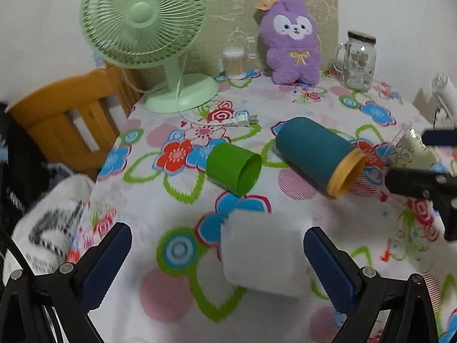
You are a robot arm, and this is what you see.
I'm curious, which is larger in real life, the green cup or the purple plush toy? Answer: purple plush toy
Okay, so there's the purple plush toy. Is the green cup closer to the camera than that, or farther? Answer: closer
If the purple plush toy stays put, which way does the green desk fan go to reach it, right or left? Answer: right
